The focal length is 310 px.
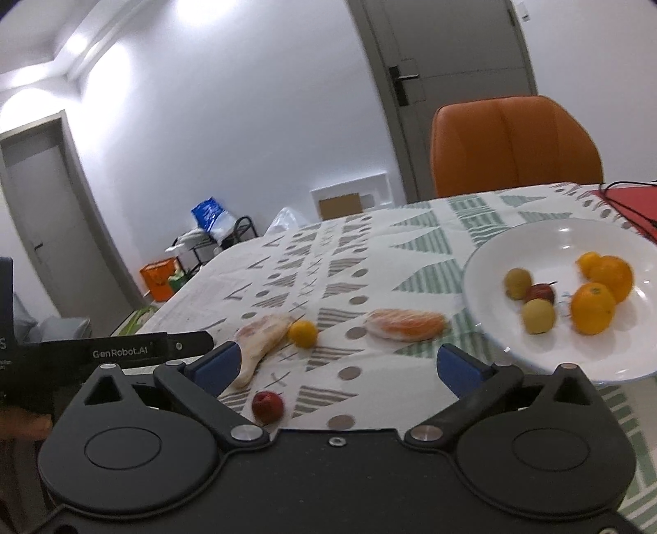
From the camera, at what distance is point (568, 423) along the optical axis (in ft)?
0.160

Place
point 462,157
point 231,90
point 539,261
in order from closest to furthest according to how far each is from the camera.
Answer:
point 539,261 < point 462,157 < point 231,90

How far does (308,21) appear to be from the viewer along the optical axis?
4.153ft

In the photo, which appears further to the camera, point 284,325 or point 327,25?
point 327,25

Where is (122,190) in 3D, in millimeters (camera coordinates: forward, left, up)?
(2071, 1834, 684)

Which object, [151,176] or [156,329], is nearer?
[156,329]

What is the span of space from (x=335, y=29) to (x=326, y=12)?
4.88 inches

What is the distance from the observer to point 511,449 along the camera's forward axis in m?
0.046

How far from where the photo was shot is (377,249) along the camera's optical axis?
14.73 inches

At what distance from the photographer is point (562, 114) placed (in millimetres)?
548

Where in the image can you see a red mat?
[632, 205]

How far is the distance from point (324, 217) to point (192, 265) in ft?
3.572

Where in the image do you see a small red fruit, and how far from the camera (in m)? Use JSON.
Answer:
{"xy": [268, 406], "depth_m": 0.198}

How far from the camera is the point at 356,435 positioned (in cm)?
5.7

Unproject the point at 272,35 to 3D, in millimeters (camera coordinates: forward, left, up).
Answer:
(1336, 369, 1338)

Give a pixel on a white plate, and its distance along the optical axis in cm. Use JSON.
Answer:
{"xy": [575, 234], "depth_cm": 23.3}

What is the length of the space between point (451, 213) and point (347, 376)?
303 millimetres

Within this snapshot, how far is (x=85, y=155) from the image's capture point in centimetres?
182.3

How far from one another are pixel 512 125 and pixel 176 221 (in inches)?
88.32

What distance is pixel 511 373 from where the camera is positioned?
3.06 inches
